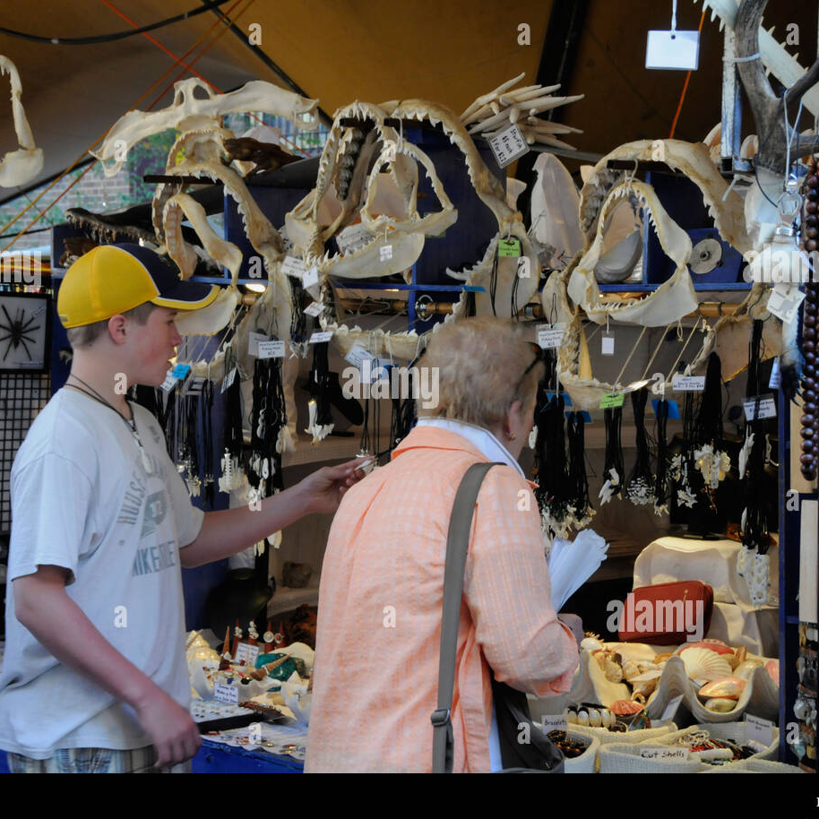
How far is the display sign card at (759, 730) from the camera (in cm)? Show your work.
Endpoints: (757, 716), (757, 752)
Actual size ≈ 11.6 cm
Size in pixels = 752 - 716 = 36 px
Focal length ≈ 1150 px
Distance from the camera = focal length · actual size / size in pixels = 1150 · 11.6 / 36 = 370.6 cm
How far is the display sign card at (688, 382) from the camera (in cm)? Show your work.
Endpoints: (671, 382), (705, 384)
Actual size ≈ 11.6 cm
Size in pixels = √((705 - 671)² + (384 - 382)²) = 34 px
Distance from the camera = focal length · actual size / size in pixels = 1150 · 11.6 / 34 = 392.4 cm
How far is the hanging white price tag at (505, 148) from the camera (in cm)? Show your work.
Endpoints: (498, 130), (513, 162)
Actual size ≈ 12.0 cm
Size in pixels = √((513 - 498)² + (162 - 130)²) = 35 px
Distance from the camera = focal length · actual size / size in pixels = 1150 · 12.0 / 35 = 394.3 cm
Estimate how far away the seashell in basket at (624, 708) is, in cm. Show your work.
Endpoints: (609, 709), (643, 707)
Actual size ≈ 12.9 cm
Size in pixels = √((643 - 609)² + (709 - 707)²) = 34 px
Distance from the camera = focal length · actual size / size in pixels = 1150 · 12.9 / 34 = 436.3 cm
